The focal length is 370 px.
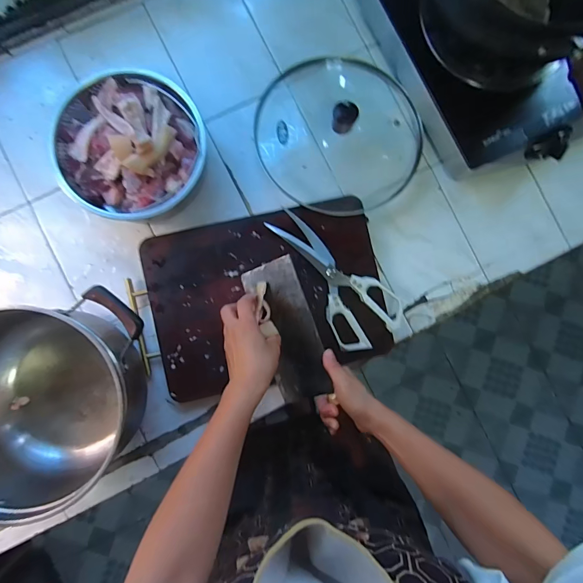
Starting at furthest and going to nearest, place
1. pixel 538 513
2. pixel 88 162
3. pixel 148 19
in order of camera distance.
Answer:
pixel 538 513
pixel 148 19
pixel 88 162

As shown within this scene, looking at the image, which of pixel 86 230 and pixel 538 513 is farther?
pixel 538 513

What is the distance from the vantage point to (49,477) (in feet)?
1.526

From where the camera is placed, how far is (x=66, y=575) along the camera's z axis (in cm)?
118.8

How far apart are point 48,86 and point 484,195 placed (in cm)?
71.0

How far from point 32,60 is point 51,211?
24.5 cm

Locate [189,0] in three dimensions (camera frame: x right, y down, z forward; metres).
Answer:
(-0.167, -0.477, 0.607)

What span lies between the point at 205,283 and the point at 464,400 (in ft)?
3.637

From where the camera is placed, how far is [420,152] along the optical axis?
592mm

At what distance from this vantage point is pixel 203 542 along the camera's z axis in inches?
14.07

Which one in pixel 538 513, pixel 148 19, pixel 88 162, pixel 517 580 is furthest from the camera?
pixel 538 513

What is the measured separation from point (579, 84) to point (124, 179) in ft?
1.868

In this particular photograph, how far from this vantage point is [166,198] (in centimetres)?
53.2

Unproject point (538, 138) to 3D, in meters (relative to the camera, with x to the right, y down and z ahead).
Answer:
(0.375, -0.232, 0.562)

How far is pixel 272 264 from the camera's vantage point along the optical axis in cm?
53.8

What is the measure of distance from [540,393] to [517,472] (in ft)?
0.926

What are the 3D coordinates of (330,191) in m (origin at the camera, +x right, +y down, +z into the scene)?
(0.062, -0.160, 0.595)

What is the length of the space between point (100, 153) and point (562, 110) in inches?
26.38

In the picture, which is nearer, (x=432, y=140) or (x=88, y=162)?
(x=88, y=162)

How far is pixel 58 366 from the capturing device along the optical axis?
55.4 cm

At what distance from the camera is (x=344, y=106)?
1.774ft

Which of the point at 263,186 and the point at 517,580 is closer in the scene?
the point at 517,580

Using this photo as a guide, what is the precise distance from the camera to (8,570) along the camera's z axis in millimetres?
1068
